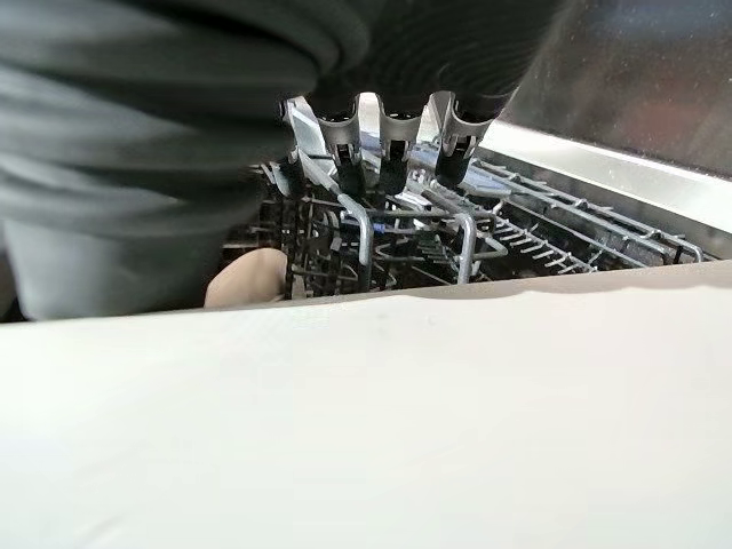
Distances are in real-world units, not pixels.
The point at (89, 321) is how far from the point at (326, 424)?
around 62 millimeters

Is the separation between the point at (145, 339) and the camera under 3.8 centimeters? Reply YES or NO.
NO

